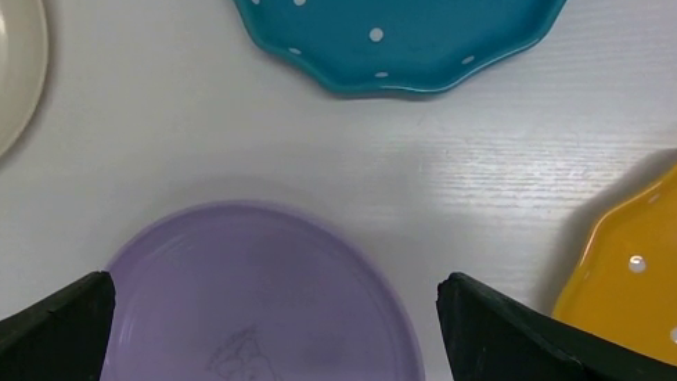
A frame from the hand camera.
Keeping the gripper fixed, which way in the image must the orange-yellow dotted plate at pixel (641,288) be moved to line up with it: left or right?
left
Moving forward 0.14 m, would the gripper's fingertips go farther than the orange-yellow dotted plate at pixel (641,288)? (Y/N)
Y
